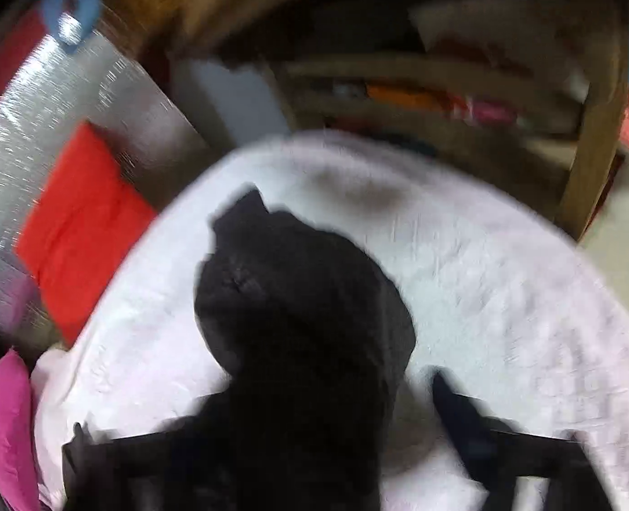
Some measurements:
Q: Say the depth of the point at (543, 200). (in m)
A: Estimated at 0.277 m.
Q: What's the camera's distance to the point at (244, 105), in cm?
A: Approximately 69.1 cm.
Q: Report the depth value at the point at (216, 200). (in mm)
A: About 367 mm from the camera.
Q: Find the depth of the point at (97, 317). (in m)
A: It's roughly 0.383 m from the lens.
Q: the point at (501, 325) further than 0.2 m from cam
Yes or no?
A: no
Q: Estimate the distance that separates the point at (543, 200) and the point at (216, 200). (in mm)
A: Around 448 mm.
